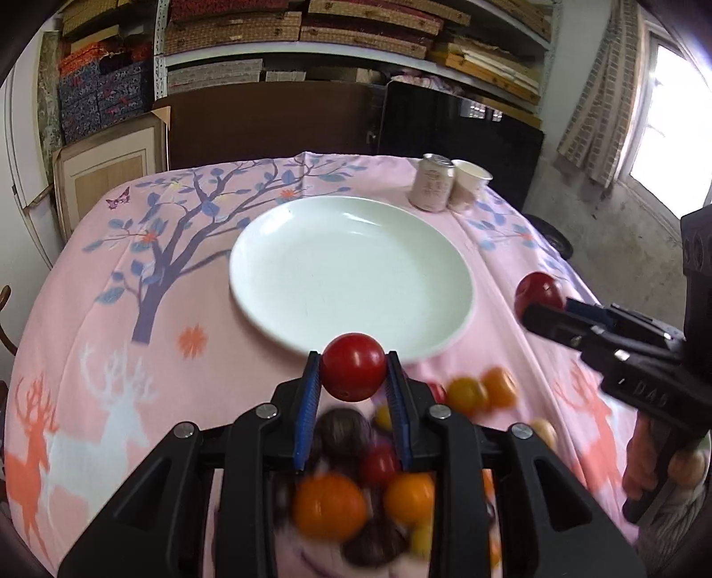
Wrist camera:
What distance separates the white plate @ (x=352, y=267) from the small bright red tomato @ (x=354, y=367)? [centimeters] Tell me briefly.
That's roughly 21.0 cm.
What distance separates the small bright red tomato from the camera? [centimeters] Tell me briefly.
It's 10.6 cm away.
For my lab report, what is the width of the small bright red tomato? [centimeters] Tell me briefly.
I'd say 2.8 cm.
